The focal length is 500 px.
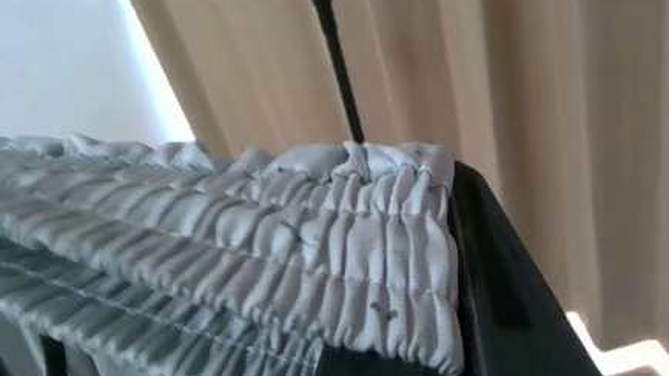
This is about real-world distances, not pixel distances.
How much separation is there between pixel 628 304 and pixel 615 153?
331 mm

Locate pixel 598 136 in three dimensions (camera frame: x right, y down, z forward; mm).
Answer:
(389, -77, 695)

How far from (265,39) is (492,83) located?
498mm

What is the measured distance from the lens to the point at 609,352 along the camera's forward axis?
907 mm

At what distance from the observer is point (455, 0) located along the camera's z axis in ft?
2.314

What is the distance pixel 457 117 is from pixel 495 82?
13.9 cm

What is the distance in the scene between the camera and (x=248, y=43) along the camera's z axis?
3.522 feet

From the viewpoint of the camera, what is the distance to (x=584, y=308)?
932 millimetres

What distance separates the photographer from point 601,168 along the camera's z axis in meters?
0.722

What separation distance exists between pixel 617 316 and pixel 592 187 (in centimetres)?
29.5

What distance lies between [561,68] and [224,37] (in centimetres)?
72.2

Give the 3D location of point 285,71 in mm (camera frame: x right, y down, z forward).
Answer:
(-97, -241, 1054)

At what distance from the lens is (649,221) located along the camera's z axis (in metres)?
0.738

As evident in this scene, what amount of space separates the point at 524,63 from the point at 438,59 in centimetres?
15.5

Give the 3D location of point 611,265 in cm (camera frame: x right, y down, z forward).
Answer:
(48.1, 13.5, 81.7)

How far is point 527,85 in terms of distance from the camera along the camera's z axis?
0.745 m

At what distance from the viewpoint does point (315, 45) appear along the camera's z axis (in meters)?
0.957

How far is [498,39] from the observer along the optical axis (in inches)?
28.13
